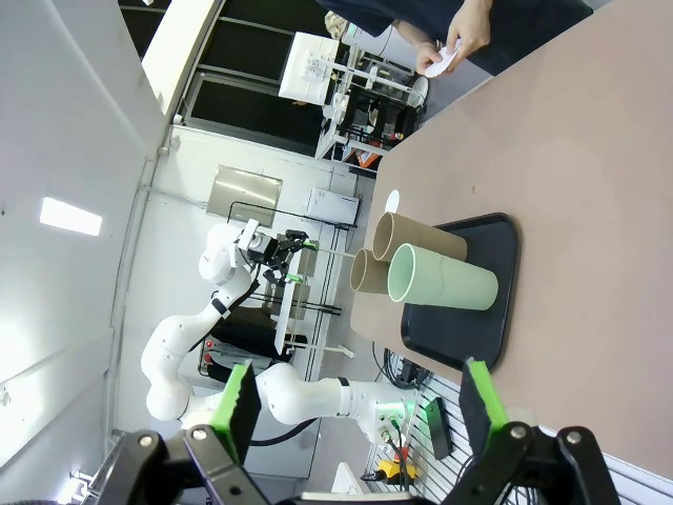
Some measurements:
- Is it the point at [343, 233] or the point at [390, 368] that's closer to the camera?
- the point at [390, 368]
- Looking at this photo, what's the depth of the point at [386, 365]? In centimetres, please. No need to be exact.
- 112 centimetres
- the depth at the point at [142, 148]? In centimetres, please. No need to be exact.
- 362 centimetres
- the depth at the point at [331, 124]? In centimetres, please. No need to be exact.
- 341 centimetres
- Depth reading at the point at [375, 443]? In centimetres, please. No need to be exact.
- 103 centimetres
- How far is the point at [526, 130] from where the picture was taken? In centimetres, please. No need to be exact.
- 55 centimetres
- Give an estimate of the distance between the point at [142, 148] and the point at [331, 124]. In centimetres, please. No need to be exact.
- 207 centimetres
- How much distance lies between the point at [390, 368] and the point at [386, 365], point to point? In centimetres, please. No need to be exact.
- 2 centimetres
